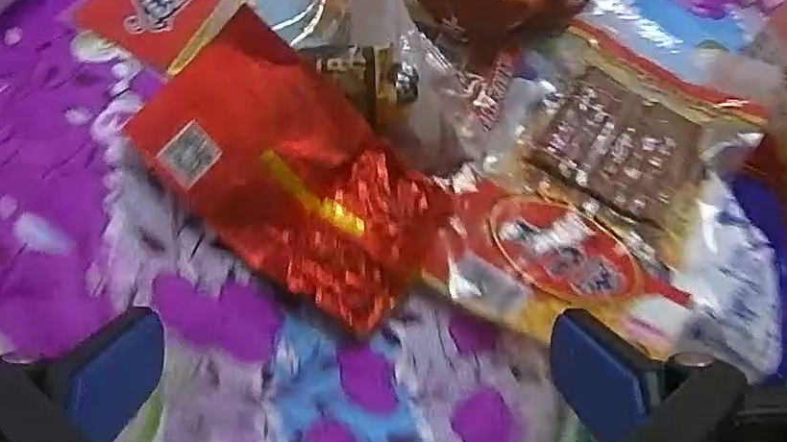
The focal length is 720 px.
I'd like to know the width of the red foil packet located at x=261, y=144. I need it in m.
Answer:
0.06m.
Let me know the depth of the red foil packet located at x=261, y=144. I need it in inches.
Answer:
8in.
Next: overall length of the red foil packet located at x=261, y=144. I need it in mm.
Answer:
96mm.
